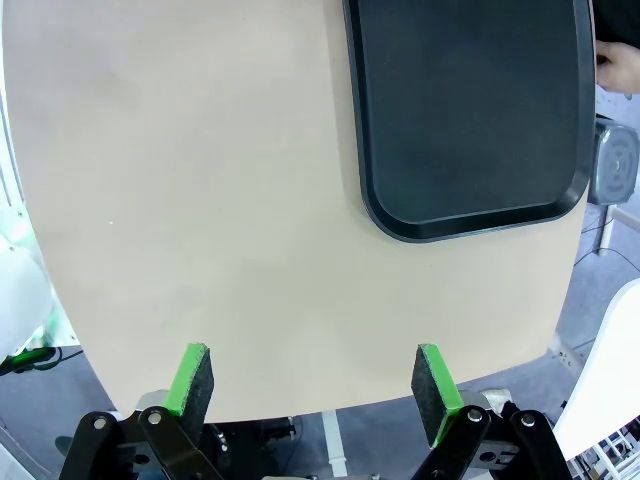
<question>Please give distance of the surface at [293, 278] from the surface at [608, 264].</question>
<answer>1987 mm</answer>
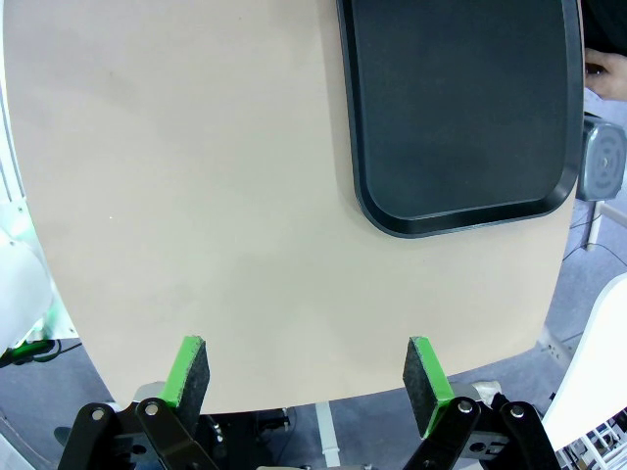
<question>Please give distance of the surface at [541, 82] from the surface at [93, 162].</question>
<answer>432 mm</answer>
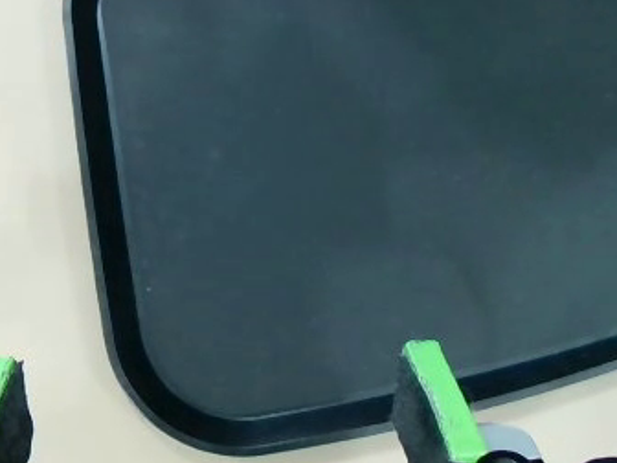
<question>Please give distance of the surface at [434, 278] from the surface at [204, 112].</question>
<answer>128 mm</answer>
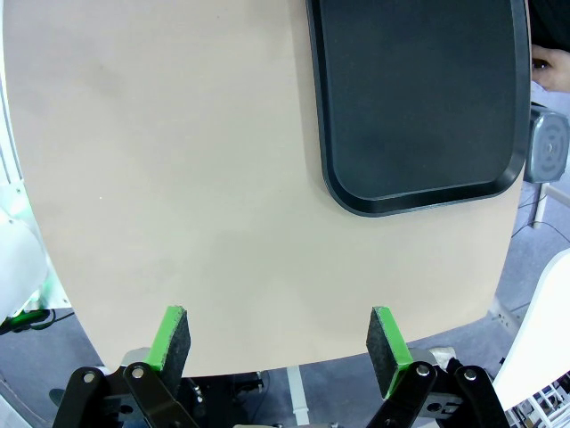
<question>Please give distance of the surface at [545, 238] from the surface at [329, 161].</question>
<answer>2013 mm</answer>
